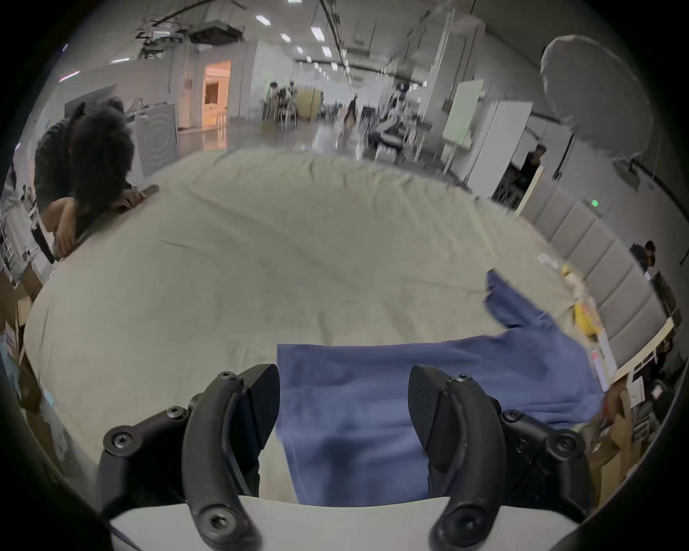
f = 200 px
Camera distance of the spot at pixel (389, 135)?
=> Looks like 326 centimetres.
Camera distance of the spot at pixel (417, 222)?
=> Looks like 48 centimetres.
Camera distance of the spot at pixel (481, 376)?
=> Looks like 17 centimetres.
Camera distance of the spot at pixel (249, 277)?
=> Looks like 27 centimetres.
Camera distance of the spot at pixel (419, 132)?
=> Looks like 333 centimetres.
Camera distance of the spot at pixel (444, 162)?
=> Looks like 378 centimetres.
